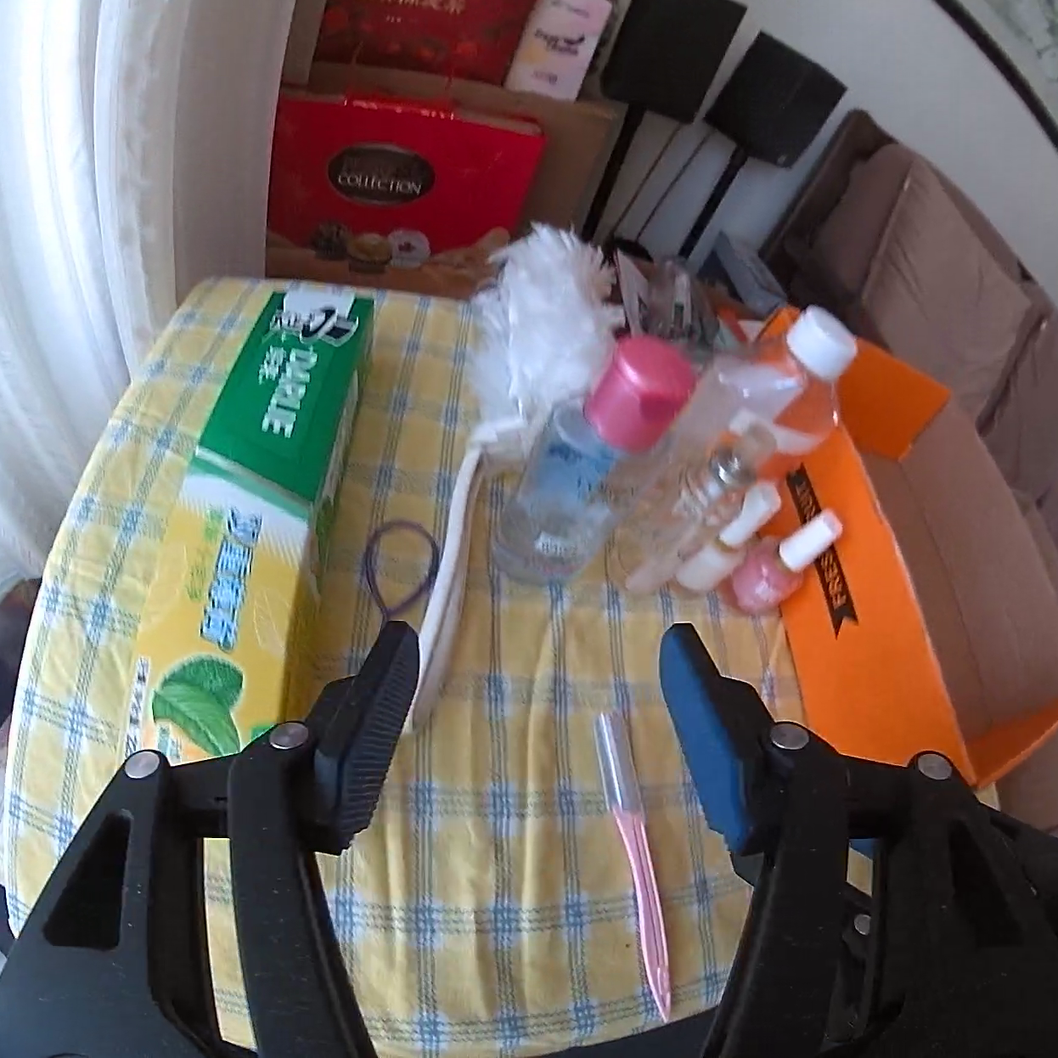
from the camera's view, the pink cap at <648, 381> is, relative to the green Darlie toothpaste box at <223, 642>, on the right.
In this shot, the vertical image direction of the green Darlie toothpaste box at <223, 642> with respect to the pink cap at <648, 381> is down.
